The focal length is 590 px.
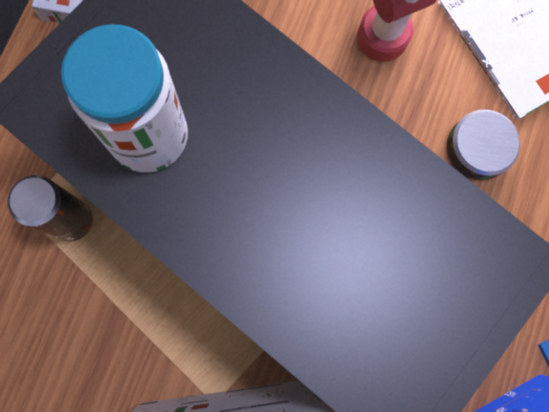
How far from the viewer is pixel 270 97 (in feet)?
1.614

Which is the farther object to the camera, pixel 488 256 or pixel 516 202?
pixel 516 202

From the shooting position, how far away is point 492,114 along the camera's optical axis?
743 mm

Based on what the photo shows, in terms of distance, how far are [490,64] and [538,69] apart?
0.064 meters

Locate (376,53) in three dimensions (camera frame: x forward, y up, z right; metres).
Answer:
(0.766, 0.196, 0.131)

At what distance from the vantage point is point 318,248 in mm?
470

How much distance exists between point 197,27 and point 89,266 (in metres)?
0.353

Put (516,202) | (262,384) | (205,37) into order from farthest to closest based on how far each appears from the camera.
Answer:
(516,202), (262,384), (205,37)

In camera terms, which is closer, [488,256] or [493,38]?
[488,256]

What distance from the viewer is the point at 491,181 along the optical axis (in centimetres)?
76.3

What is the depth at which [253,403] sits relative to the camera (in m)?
0.568

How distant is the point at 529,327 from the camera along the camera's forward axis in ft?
2.398

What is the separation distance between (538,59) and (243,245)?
21.23 inches

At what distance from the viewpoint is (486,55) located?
78.5 cm

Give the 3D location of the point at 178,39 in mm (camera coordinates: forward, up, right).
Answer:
(498, 139, -80)

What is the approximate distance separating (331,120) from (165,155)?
0.140m

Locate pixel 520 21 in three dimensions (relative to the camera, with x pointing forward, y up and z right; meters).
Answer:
(0.796, 0.247, 0.329)

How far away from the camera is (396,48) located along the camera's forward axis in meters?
0.756

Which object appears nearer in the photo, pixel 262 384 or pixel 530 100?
pixel 262 384

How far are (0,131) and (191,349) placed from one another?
1.199 feet

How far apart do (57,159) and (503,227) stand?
1.189ft

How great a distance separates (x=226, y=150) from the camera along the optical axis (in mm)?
482

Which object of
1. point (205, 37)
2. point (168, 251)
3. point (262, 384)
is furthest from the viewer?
point (262, 384)
